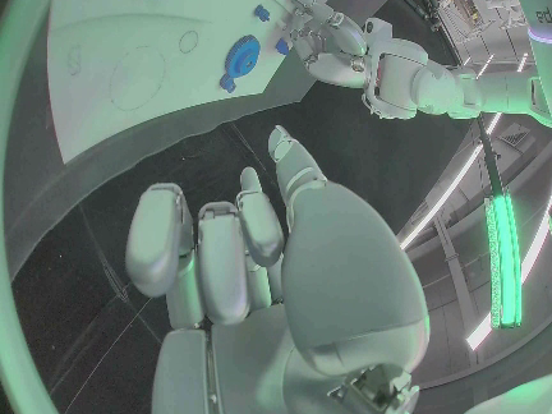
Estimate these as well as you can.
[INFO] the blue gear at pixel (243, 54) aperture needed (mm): 59
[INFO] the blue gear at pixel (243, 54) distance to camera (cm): 21.1
